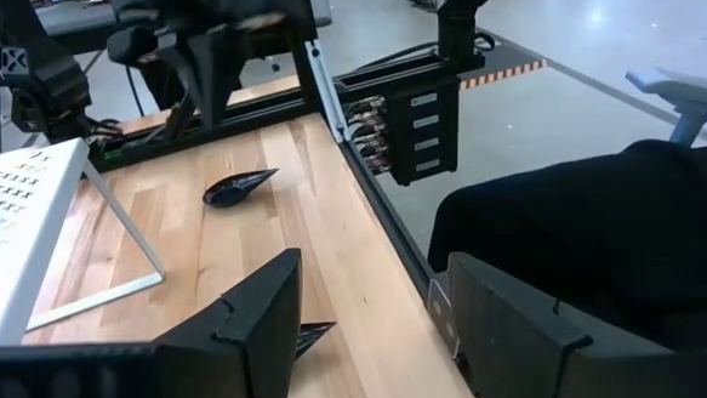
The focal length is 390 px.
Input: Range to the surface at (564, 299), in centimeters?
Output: ~63.7 centimeters
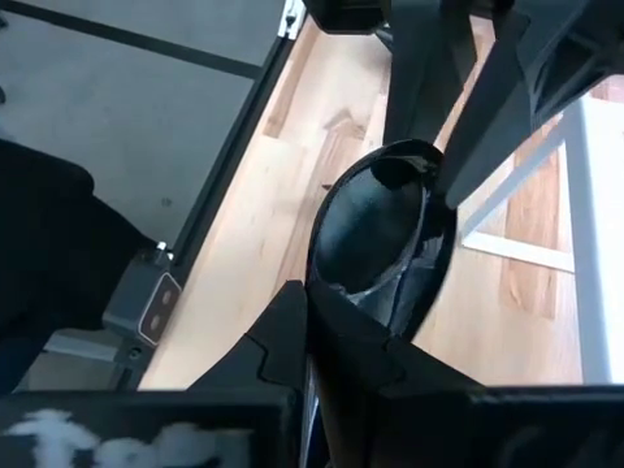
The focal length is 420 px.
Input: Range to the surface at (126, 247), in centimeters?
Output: ~52.9 centimeters
